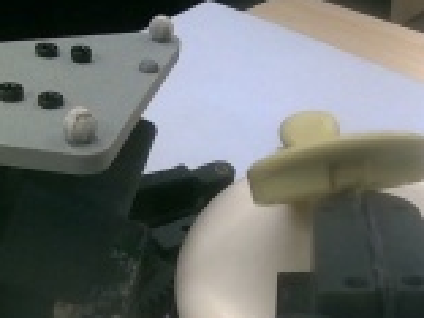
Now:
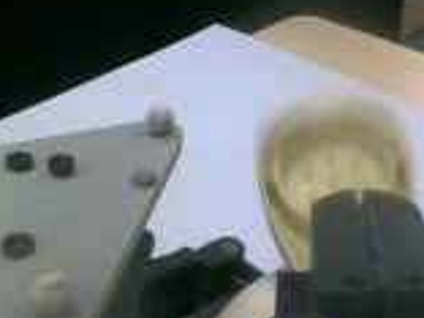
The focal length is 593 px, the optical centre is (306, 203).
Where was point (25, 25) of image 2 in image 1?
[23, 6]
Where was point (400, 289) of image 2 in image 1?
on the gripper
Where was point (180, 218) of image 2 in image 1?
hidden
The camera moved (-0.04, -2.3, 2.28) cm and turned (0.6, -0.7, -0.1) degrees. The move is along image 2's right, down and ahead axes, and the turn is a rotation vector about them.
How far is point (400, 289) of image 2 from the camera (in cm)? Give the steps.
Match in image 1: it moves with the camera, so can't triangulate
Estimated depth ≈ 8.0 cm
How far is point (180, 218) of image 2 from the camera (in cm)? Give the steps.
Match in image 1: hidden, so can't triangulate
Estimated depth ≈ 33.3 cm
